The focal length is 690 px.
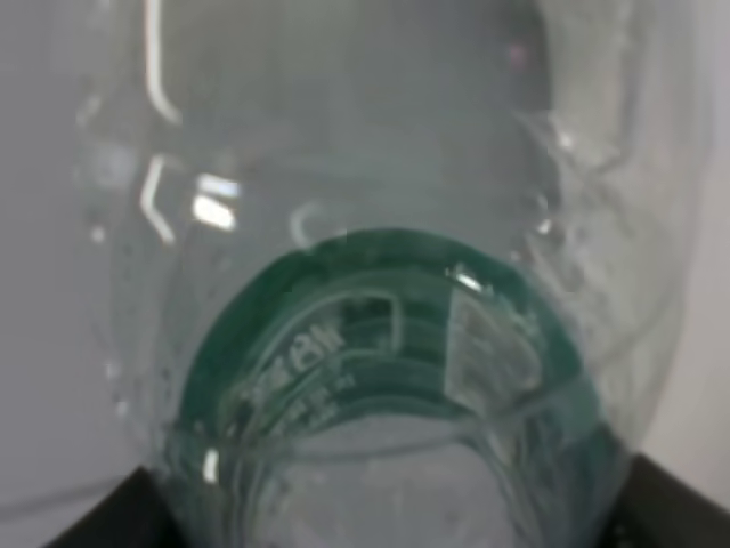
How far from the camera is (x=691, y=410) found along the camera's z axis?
0.957 ft

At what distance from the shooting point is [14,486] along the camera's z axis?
0.303 m

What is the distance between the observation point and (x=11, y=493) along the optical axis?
30.4cm

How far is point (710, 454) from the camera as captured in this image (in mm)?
283
